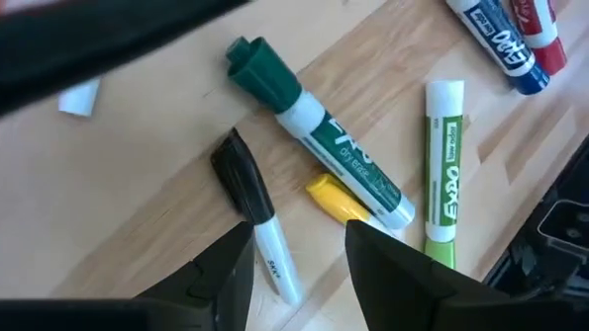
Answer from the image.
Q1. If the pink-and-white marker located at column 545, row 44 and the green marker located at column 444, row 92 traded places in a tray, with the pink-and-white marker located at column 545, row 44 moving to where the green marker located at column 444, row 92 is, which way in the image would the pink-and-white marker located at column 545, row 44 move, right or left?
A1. Left

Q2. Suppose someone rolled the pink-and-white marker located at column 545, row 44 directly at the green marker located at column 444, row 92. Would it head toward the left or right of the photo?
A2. Left

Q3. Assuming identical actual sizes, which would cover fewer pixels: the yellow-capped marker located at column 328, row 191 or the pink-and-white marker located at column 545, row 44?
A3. The pink-and-white marker

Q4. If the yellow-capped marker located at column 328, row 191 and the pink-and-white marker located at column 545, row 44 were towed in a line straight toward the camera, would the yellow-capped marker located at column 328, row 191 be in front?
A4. Yes

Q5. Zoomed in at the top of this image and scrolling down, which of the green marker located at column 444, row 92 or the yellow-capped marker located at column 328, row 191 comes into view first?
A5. The green marker

